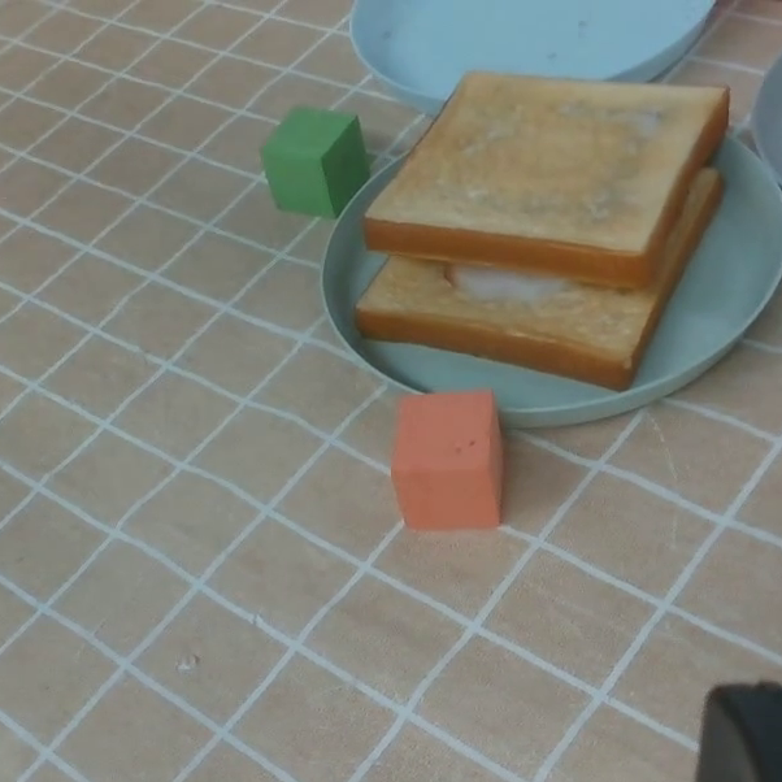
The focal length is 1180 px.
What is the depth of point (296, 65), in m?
0.65
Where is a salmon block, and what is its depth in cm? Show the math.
Location: (446, 456)
Edge pixels: (443, 394), (450, 529)
Apparent size = √((450 − 443)² + (529 − 394)²) = 135 px
Real size ≈ 4.9 cm
Depth = focal length × real size ÷ apparent size = 1180 × 4.9 ÷ 135 = 42.8 cm
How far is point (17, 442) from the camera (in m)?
0.51
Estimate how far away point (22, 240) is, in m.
0.61
